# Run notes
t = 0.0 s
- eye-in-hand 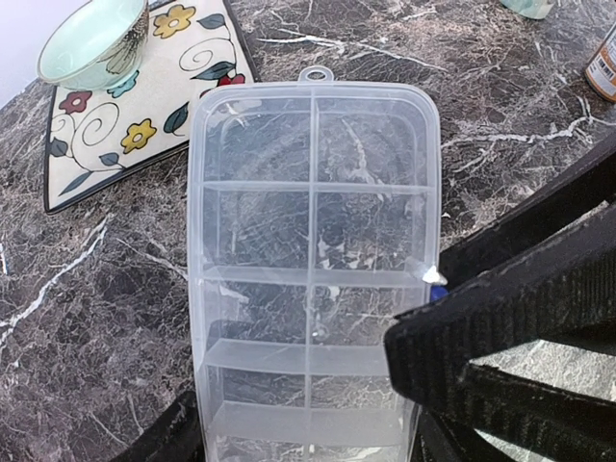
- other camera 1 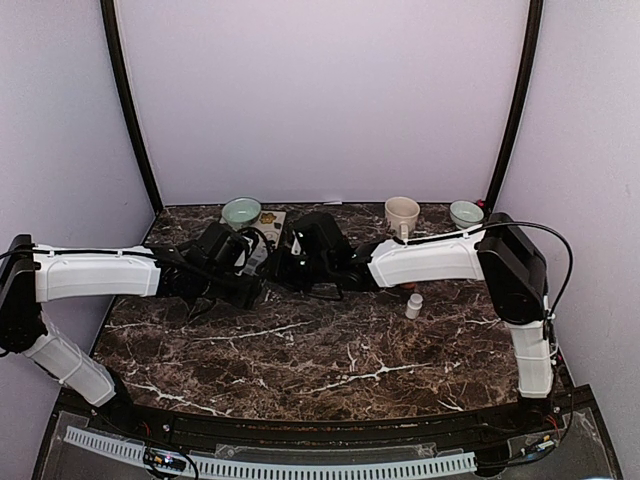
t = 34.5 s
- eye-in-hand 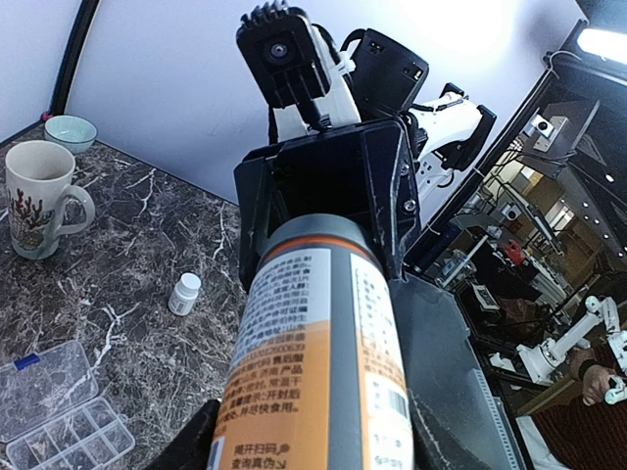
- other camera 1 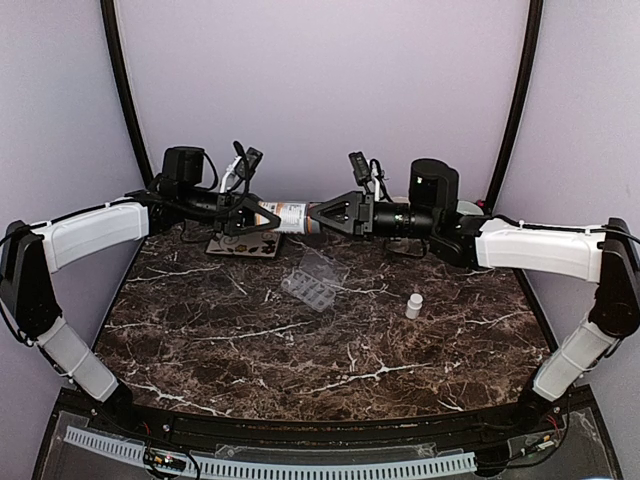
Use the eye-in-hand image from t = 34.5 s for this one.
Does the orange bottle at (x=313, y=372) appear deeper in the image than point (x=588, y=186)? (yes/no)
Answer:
no
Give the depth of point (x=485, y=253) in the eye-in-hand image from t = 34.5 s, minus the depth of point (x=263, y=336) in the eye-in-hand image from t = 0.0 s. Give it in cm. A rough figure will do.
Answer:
311 cm
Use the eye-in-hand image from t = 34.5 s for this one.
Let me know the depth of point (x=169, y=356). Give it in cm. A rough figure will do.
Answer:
approx. 38 cm
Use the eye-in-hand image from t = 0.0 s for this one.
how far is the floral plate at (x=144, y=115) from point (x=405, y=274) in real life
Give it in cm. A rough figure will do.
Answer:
approx. 25 cm
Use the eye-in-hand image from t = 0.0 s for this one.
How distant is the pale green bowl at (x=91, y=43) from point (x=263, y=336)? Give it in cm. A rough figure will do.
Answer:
approx. 33 cm
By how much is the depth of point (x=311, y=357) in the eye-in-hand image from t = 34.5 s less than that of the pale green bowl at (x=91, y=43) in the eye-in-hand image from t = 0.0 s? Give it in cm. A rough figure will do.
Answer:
17 cm
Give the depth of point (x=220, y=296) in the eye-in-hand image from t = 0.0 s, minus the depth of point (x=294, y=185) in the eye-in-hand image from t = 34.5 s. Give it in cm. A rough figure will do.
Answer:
-11 cm
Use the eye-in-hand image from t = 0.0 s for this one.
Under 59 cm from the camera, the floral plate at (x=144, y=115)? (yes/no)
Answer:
yes
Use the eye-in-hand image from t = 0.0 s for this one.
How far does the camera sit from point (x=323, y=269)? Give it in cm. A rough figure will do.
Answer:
approx. 8 cm
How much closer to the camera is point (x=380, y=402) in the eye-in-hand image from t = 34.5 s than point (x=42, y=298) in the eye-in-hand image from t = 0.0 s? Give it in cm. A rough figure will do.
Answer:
15 cm
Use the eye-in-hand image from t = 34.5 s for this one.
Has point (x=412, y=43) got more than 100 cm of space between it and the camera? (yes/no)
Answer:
no
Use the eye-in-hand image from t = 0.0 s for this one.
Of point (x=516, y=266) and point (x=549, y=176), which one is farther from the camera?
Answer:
point (x=549, y=176)
